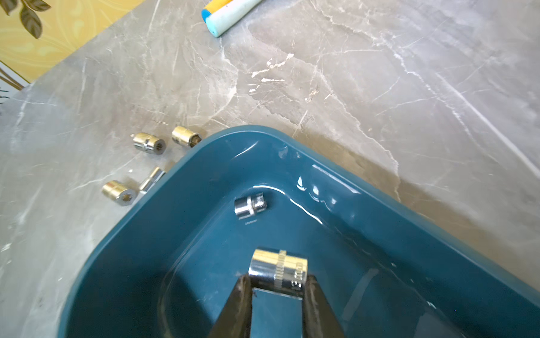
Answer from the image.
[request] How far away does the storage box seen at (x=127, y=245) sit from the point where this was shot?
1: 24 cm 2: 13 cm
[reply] 2: 13 cm
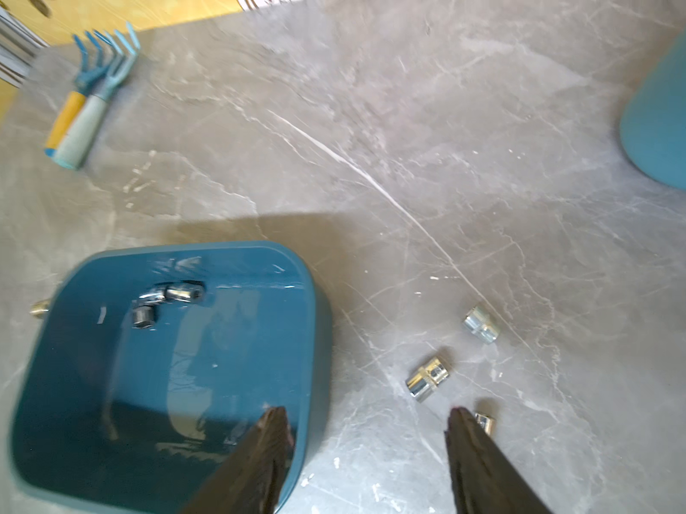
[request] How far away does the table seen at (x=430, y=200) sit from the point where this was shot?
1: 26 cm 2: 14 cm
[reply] 1: 26 cm
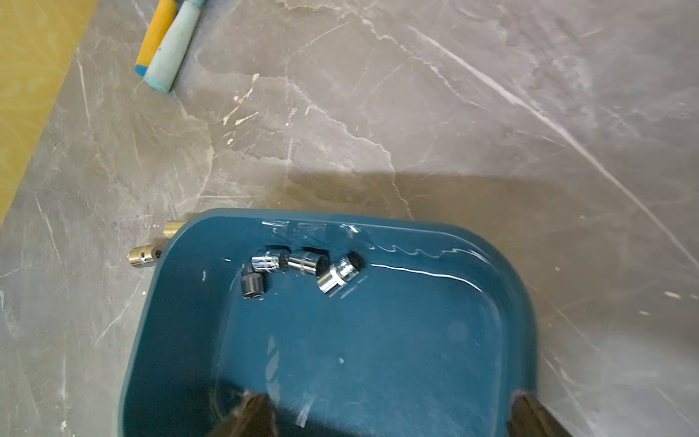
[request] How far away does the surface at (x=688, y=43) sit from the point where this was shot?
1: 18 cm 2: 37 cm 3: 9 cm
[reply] 1: 18 cm
